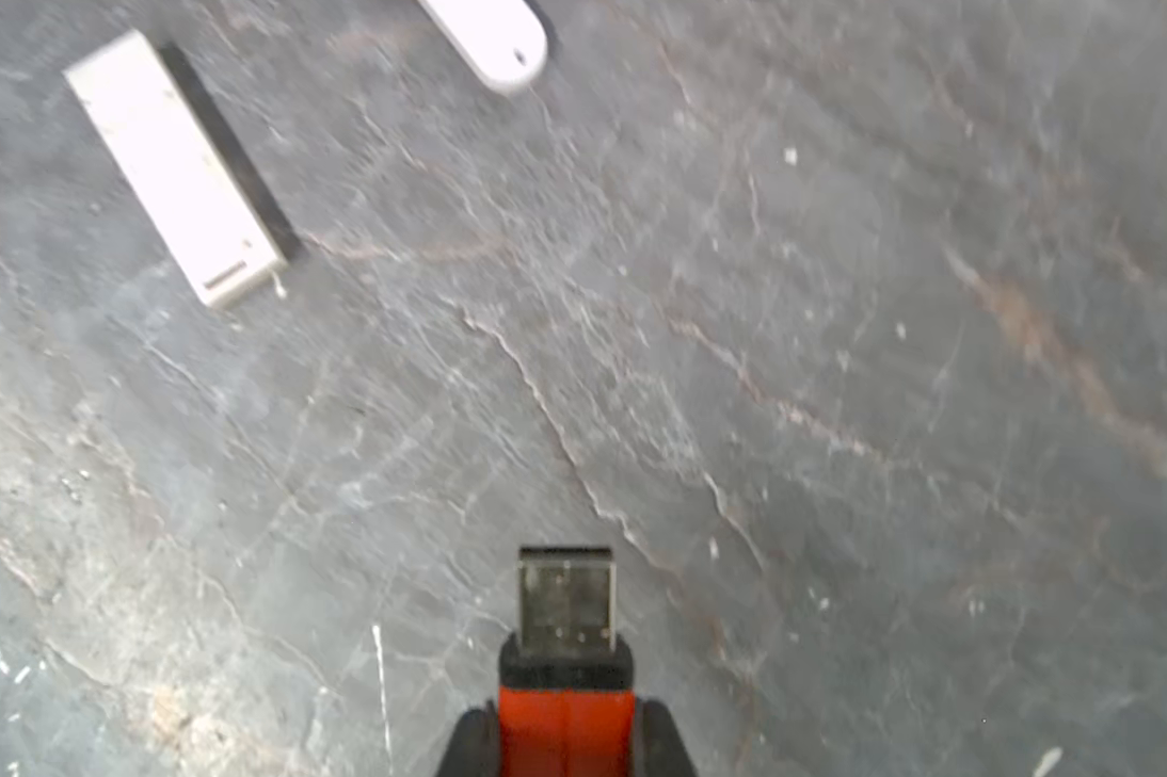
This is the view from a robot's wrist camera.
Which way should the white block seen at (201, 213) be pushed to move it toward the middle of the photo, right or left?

right

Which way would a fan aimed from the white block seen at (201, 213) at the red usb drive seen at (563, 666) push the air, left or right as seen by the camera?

right

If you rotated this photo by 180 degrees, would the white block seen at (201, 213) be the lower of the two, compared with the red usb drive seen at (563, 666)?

yes

